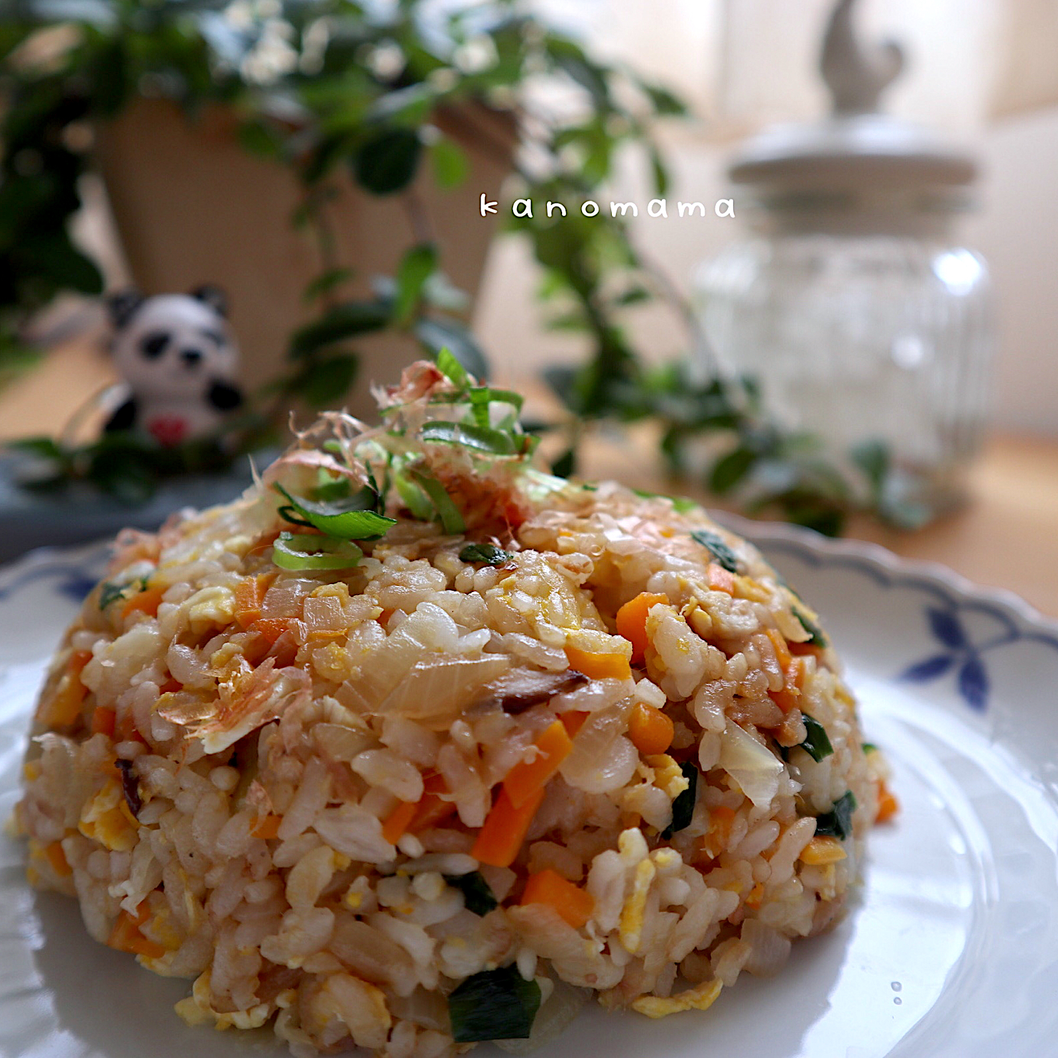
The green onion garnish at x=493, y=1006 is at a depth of 9 in.
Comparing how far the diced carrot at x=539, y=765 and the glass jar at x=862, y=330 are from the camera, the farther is the glass jar.
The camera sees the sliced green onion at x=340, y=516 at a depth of 10 in.
